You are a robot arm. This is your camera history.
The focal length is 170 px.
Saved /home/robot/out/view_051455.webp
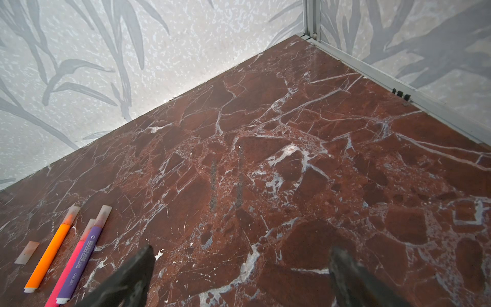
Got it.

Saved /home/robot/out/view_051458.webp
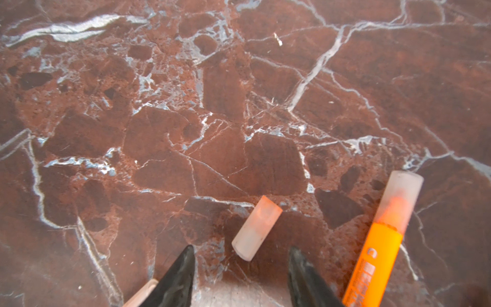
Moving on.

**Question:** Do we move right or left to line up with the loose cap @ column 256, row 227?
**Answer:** right

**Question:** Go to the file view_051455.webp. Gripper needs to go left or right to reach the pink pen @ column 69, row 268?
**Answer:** left

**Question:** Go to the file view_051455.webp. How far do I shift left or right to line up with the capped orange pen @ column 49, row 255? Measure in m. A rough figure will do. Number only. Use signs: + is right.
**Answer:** -0.33

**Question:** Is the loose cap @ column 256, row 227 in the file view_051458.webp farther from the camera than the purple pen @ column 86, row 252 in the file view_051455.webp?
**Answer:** No.

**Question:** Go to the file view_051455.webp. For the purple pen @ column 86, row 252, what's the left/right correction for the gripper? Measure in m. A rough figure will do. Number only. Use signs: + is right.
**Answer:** -0.24

